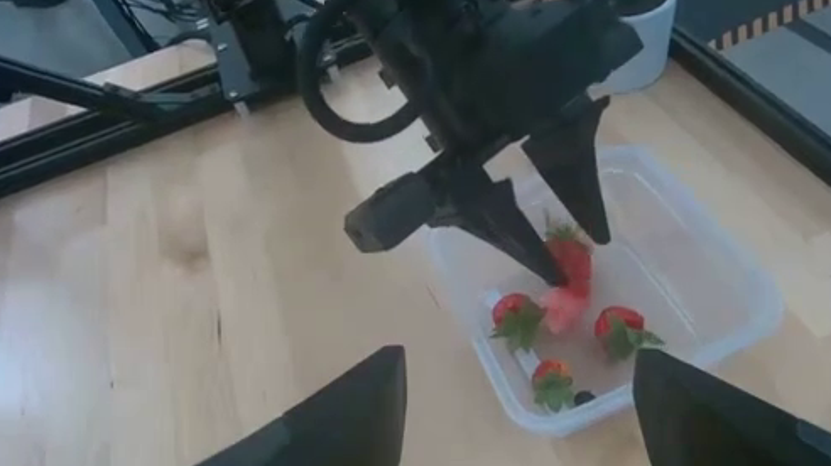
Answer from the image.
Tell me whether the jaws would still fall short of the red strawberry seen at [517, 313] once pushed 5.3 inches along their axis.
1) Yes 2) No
1) Yes
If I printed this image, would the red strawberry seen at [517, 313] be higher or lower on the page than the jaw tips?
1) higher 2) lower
1) higher
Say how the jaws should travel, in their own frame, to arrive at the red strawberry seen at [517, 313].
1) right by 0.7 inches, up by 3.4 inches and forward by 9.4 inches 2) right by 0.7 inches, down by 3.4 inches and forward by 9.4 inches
2) right by 0.7 inches, down by 3.4 inches and forward by 9.4 inches
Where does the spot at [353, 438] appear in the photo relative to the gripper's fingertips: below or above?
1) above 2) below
2) below
